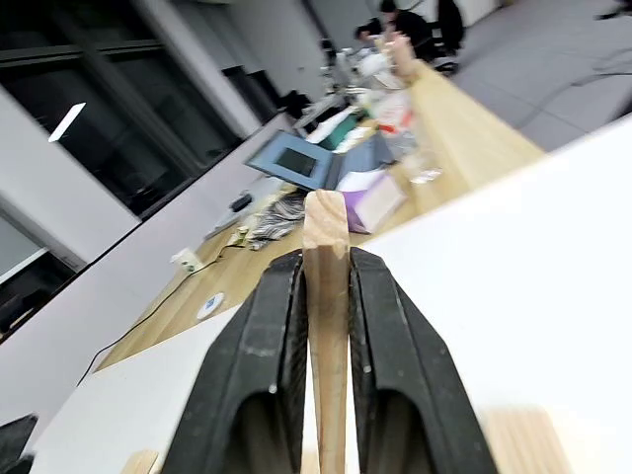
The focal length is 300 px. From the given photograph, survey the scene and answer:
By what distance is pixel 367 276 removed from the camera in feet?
0.258

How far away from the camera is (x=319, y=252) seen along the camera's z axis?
8.4cm

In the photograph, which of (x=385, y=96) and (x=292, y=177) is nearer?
(x=385, y=96)

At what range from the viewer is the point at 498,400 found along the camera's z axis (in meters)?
0.208

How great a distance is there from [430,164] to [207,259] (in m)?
0.866

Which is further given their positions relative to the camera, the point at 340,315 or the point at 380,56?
the point at 380,56

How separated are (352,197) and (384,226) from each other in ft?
0.247

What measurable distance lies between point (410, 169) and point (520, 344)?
330 mm

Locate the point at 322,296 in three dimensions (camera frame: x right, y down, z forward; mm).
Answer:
(0, 15, 89)

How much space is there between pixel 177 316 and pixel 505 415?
0.798 m

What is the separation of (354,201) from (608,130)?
0.327 meters

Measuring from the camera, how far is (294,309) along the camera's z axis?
0.228 ft

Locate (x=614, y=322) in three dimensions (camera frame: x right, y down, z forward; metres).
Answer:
(0.200, 0.051, 0.202)

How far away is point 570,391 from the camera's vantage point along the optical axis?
18.8 cm

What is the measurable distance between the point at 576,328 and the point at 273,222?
27.11 inches

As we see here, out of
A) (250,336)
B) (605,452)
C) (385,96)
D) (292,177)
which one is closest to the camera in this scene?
(250,336)

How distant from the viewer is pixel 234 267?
0.836 m

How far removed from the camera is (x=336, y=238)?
8.7 cm

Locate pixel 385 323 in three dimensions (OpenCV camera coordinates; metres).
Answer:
(0.014, 0.016, 0.064)

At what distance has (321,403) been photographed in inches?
4.30

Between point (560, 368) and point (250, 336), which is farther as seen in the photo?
point (560, 368)

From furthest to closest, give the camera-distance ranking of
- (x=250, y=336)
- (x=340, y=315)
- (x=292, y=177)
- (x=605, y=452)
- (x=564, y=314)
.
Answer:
(x=292, y=177), (x=564, y=314), (x=605, y=452), (x=340, y=315), (x=250, y=336)

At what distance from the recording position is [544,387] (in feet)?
0.650
